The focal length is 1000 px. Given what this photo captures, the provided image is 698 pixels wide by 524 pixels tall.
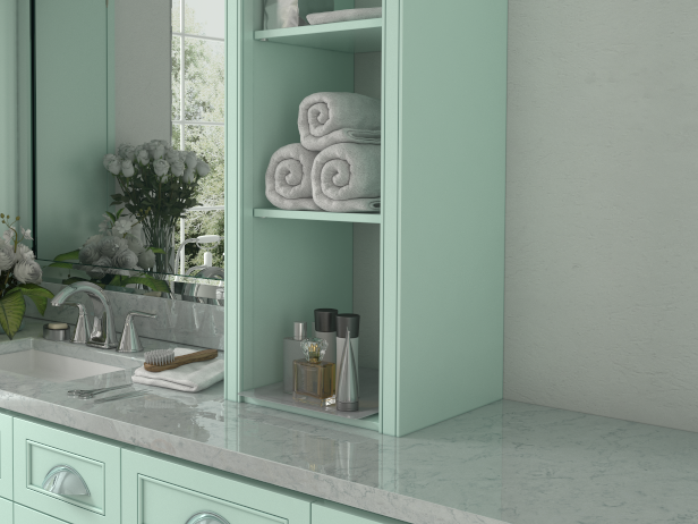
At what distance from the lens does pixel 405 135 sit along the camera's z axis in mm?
2043

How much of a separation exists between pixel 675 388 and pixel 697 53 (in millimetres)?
705

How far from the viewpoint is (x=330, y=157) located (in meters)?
2.20

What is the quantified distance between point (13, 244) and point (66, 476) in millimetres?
1473

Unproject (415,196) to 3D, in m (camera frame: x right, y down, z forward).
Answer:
(0.14, -0.14, 2.09)

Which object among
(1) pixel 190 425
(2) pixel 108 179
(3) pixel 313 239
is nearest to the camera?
(1) pixel 190 425

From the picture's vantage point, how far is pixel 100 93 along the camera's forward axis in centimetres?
325

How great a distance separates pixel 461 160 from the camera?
2227mm

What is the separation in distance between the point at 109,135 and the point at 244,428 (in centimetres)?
145

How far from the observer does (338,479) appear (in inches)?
71.9

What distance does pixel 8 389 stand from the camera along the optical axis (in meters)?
2.46

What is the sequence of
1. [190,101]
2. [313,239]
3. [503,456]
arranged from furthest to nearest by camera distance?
[190,101] > [313,239] > [503,456]

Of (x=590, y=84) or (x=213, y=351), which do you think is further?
(x=213, y=351)

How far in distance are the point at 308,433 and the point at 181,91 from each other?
1.33 m

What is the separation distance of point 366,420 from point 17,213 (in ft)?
6.31

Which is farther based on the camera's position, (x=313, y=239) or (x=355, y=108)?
(x=313, y=239)

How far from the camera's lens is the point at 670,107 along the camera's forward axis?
7.04 ft

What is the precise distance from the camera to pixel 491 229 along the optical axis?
2351 mm

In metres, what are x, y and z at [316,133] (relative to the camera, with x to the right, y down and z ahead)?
(-0.07, -0.29, 2.24)

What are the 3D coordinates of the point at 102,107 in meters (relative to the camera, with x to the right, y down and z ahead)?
(-0.81, -0.51, 3.25)

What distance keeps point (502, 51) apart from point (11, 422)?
1480 mm

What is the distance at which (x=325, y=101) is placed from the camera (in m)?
2.21

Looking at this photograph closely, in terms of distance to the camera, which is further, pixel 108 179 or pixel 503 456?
pixel 108 179
